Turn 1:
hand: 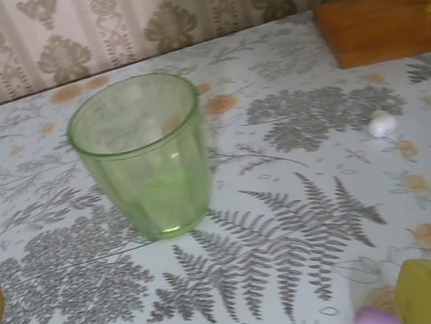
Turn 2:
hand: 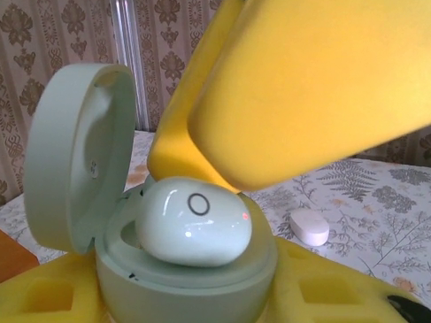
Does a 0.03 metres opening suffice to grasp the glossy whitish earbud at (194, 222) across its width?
Yes

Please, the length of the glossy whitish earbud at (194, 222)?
0.02 metres

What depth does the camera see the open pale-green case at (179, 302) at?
0.06 metres

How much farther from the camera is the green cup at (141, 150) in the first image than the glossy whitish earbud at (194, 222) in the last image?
0.15 metres

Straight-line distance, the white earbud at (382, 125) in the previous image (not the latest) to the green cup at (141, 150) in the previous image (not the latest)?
0.19 metres

